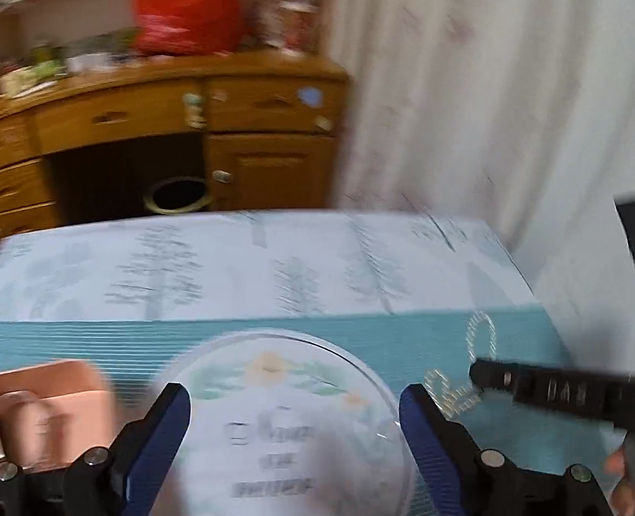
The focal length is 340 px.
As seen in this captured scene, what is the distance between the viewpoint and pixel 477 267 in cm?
37.0

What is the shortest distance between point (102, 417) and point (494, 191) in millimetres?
549

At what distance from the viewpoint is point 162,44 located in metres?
0.732

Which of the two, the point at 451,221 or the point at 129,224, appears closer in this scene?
the point at 129,224

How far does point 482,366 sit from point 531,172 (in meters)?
0.326

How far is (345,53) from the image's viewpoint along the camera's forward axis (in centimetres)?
79.2

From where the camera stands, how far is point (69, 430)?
6.67 inches

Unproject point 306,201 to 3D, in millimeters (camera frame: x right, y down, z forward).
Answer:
(-31, -168, 1004)

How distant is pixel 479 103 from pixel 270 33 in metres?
0.796

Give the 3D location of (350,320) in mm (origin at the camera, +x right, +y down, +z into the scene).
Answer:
(29, 53, 286)

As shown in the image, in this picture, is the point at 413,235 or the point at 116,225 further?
the point at 413,235

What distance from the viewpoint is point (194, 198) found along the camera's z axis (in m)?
1.127

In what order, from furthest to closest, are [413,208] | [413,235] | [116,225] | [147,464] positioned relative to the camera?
[413,208] → [413,235] → [116,225] → [147,464]

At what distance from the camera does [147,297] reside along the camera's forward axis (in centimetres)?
27.0

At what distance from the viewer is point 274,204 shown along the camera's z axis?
3.230 feet

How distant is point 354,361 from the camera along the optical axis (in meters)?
0.256

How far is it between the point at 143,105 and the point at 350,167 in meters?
0.541

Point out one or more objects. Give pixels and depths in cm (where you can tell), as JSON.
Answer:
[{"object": "wooden desk", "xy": [161, 117], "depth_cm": 72.4}, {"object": "red bag", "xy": [183, 7]}, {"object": "brown jewelry box", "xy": [41, 424], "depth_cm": 16.5}, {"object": "white wall", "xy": [511, 68], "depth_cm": 36.9}, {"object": "teal printed cloth", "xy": [347, 336], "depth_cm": 27.3}, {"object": "chain", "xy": [442, 391]}]
